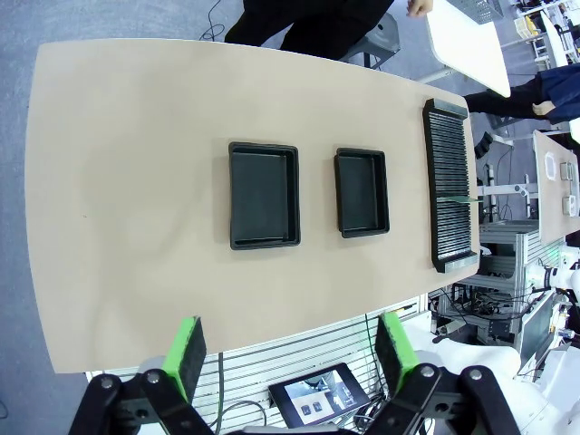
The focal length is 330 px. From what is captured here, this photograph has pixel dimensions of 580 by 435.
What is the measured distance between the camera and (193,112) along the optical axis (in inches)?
21.61

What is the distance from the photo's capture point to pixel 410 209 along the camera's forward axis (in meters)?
0.81

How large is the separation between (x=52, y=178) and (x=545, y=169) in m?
1.97

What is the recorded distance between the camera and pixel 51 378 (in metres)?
1.07

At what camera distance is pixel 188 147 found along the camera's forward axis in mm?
547

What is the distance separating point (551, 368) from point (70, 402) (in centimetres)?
268.1

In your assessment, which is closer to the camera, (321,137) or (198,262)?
(198,262)

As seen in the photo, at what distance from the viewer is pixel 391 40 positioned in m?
1.43

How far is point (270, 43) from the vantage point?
58.72 inches

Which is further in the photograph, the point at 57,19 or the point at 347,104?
the point at 57,19

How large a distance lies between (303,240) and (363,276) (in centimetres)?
18.7

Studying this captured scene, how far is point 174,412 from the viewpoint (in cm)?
8.1

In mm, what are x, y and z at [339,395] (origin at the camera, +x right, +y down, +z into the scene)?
(132, 464, 785)

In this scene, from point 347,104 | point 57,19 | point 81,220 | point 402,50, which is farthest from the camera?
point 402,50

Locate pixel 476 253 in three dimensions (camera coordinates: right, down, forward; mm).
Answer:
(581, 98, 905)

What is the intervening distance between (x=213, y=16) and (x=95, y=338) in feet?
5.02

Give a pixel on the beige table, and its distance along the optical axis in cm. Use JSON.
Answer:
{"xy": [117, 180], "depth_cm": 49.2}

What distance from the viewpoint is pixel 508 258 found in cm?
180.1
